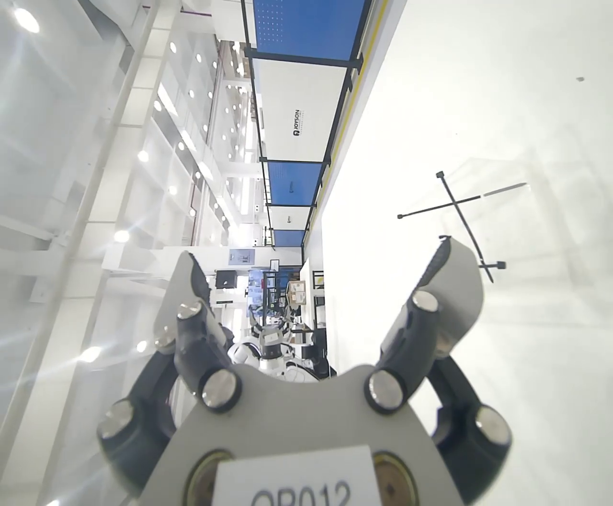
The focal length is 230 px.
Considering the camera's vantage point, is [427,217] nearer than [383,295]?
Yes

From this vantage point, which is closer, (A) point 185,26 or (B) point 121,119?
(B) point 121,119

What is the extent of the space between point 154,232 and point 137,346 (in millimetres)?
2801

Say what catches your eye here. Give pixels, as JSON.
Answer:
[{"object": "zip ties", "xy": [455, 205]}]

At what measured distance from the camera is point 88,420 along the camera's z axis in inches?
142.04

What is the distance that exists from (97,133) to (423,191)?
6.523 m

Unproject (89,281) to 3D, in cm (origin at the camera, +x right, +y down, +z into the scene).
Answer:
(-390.1, 71.6, 378.0)

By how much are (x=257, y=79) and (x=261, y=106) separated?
0.295 meters

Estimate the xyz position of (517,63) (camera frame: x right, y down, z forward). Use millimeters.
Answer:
(156, -133, 161)

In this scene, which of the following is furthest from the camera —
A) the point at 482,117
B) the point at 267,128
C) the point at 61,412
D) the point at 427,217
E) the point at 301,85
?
the point at 61,412

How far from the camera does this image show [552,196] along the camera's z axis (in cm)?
13.9

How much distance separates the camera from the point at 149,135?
5179mm

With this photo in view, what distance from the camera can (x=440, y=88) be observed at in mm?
239

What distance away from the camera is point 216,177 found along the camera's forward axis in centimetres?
608.9

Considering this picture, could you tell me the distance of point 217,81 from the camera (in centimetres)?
608.9

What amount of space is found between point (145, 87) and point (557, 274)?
6.992 meters

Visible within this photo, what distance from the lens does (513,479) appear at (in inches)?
6.19

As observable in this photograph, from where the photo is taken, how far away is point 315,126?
285.8cm
